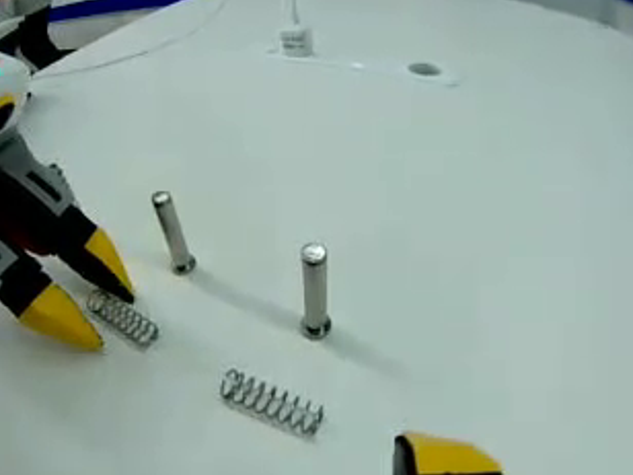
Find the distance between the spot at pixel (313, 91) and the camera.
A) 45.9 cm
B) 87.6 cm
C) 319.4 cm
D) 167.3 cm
A) 45.9 cm
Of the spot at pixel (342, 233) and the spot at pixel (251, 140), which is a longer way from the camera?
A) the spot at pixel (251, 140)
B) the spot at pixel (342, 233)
A) the spot at pixel (251, 140)
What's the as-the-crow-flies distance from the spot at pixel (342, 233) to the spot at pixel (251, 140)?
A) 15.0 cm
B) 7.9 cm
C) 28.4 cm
A) 15.0 cm
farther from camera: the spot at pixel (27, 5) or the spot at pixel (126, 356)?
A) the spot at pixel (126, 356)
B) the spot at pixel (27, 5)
B) the spot at pixel (27, 5)
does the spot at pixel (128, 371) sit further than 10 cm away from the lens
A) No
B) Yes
B) Yes
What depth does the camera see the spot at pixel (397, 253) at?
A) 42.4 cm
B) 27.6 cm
B) 27.6 cm
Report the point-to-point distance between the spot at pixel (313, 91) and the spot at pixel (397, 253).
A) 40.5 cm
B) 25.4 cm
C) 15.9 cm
B) 25.4 cm
